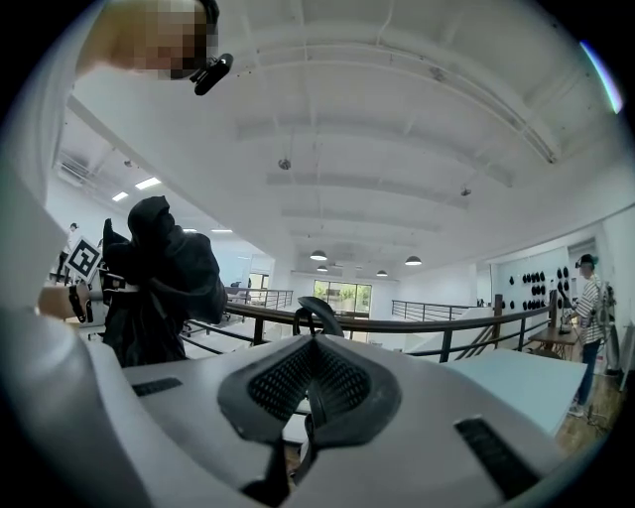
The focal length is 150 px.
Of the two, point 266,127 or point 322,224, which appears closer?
point 266,127

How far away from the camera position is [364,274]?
7570mm

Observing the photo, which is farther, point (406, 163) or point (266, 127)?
point (406, 163)

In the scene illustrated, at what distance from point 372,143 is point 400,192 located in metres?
1.496

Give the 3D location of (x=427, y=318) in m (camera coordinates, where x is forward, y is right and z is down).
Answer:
(4.500, 4.007, 2.240)

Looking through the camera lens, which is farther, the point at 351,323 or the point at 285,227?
the point at 285,227

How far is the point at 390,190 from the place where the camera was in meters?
3.148

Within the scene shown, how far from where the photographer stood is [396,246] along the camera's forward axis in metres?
5.506

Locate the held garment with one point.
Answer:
(160,278)

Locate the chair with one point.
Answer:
(325, 312)

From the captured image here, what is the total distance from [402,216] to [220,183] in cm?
461.4

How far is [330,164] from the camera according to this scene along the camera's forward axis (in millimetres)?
2751

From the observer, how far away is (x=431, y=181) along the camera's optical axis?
260.4 cm

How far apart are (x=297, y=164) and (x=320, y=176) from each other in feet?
1.993

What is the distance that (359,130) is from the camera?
1.892 metres

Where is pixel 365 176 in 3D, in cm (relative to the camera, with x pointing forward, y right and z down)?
(295.2, 106.5, -178.0)

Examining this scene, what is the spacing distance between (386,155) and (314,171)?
4.946 feet

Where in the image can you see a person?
(587,318)

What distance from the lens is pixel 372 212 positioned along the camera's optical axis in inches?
164.77

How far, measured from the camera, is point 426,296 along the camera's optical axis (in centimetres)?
495.7
